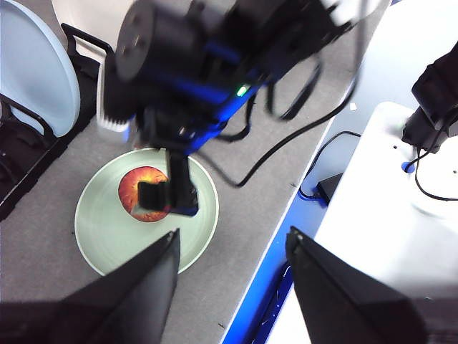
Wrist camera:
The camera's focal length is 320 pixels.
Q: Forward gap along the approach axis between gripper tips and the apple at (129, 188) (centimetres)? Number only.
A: 28.9
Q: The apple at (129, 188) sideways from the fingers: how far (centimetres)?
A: 13.9 left
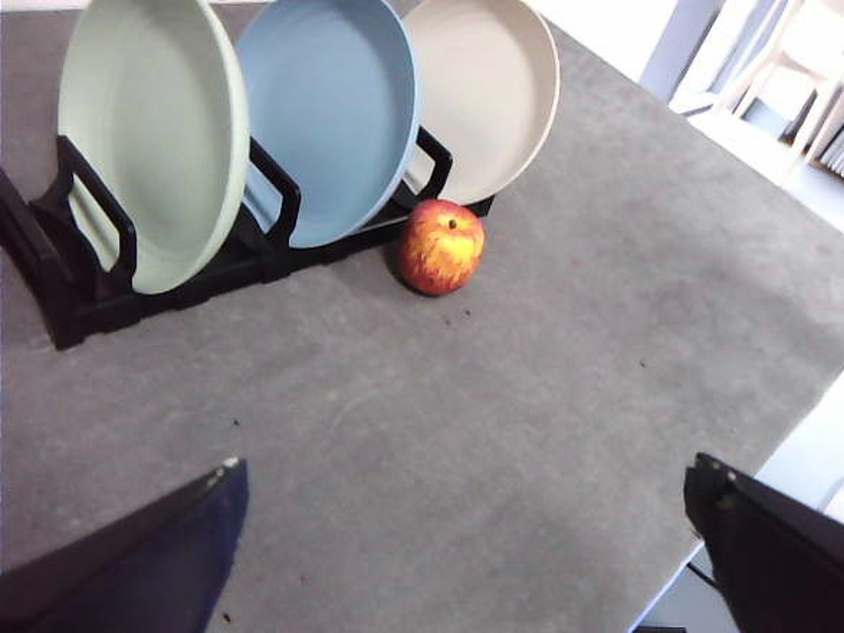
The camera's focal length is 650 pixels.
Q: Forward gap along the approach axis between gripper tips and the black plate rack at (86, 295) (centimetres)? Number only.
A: 30.4
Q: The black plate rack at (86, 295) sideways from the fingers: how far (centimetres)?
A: 24.9 left
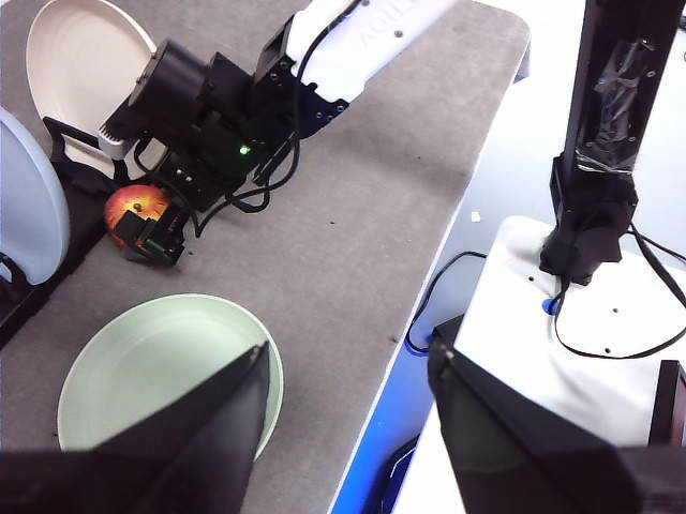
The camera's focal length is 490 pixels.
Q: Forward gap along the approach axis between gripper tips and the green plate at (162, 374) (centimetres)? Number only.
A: 30.7
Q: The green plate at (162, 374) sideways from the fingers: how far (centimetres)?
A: 18.7 left
